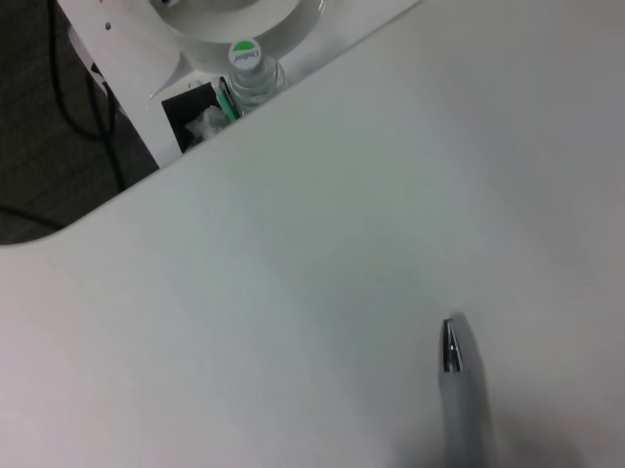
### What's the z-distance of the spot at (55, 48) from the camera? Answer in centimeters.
about 105.6 centimeters

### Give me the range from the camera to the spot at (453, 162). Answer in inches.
about 7.9 inches

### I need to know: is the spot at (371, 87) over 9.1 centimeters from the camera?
yes

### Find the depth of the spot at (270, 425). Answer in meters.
about 0.198 meters

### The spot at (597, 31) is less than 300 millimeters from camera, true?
yes

